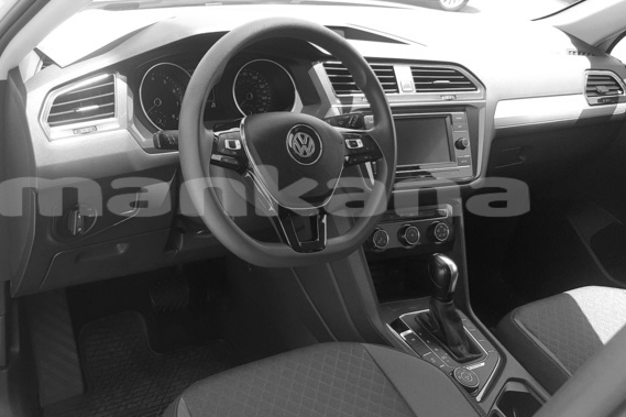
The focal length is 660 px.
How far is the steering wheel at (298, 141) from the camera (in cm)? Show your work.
Edge pixels: (287, 18), (287, 268)
Actual size ~ 38.1 cm
Apparent size = 268 - 18 = 250 px
Distance from the camera = focal length * actual size / apparent size = 660 * 38.1 / 250 = 100.6 cm
